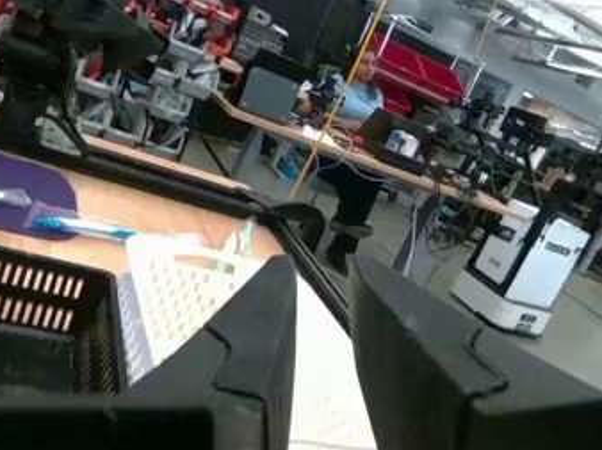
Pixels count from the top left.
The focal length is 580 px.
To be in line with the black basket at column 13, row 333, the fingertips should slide eighteen centimetres to the left.
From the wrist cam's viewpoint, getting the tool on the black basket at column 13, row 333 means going down.
